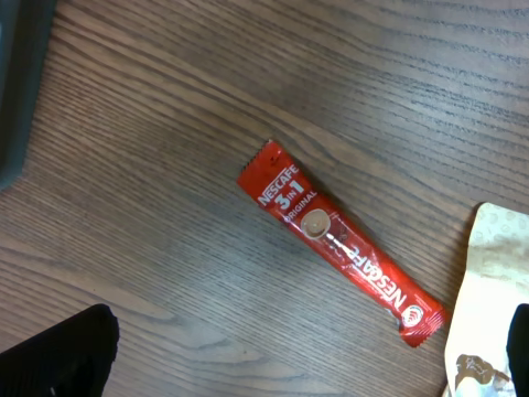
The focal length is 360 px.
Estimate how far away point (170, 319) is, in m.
0.253
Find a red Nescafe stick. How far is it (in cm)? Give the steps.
Position in the image: (273, 181)
Opposite edges: (252, 158), (430, 333)
Apparent span = sqrt((430 - 252)^2 + (333 - 158)^2) = 250 px
Real span ≈ 15.5 cm
Depth = focal length * real span / apparent span = 360 * 15.5 / 250 = 22.3 cm
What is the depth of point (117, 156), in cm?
22.2
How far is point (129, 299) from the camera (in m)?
0.252
